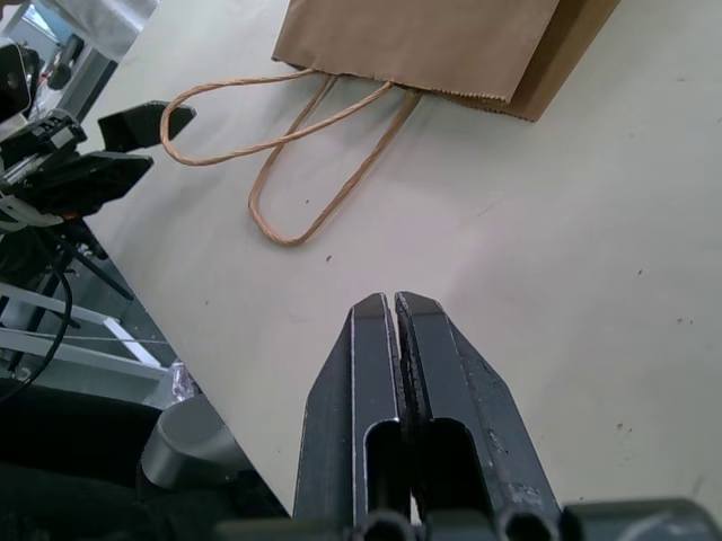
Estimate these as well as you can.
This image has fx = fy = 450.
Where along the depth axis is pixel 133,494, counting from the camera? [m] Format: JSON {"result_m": 0.373}
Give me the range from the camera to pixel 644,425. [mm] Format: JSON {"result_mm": 108}
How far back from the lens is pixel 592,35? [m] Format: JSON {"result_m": 0.158}
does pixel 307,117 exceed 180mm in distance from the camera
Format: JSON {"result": true}
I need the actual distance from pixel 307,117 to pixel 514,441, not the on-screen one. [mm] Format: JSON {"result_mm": 231}
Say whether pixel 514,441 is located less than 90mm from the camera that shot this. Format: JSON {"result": true}
